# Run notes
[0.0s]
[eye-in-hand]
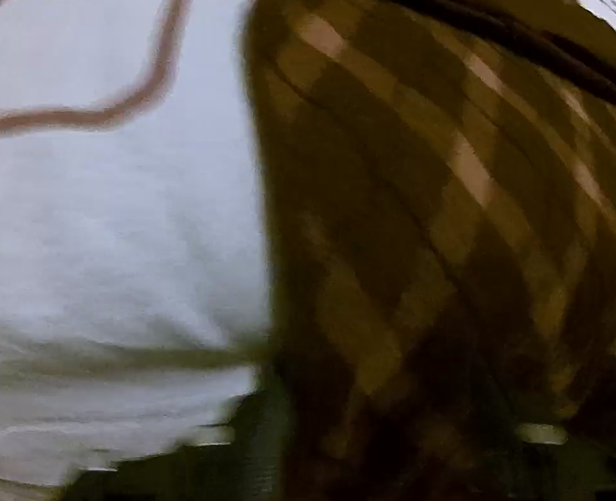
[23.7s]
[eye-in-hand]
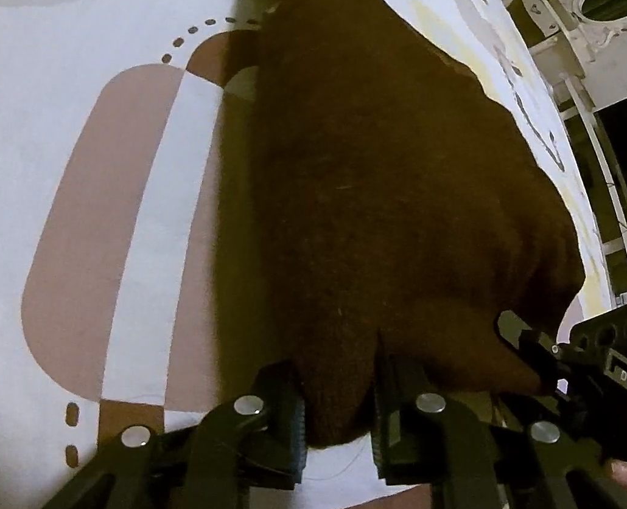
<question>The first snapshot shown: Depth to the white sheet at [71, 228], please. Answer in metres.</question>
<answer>~0.084 m</answer>
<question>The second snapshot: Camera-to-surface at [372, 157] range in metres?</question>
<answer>~0.116 m</answer>
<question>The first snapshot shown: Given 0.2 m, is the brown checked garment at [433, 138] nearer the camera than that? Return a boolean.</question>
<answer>True</answer>
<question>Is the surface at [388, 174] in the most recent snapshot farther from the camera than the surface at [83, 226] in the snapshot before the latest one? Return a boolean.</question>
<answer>True</answer>
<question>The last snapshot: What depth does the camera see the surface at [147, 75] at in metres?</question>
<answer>~0.108 m</answer>
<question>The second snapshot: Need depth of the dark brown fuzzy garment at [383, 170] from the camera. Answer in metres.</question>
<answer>~0.117 m</answer>
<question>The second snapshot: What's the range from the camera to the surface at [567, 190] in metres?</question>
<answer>~0.543 m</answer>
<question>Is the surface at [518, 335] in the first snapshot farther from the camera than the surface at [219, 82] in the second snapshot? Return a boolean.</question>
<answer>False</answer>
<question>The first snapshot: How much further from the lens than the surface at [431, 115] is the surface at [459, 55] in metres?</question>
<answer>~0.023 m</answer>
